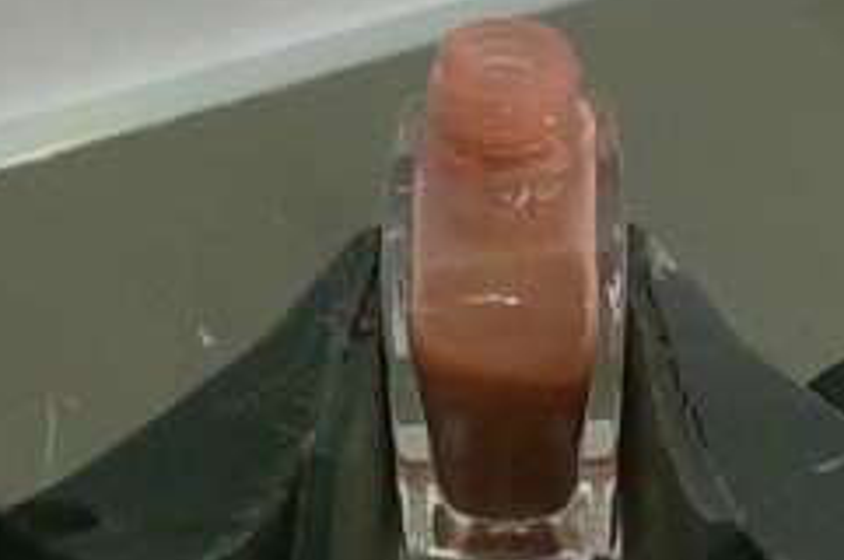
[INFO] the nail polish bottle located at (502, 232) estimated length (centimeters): 4.9
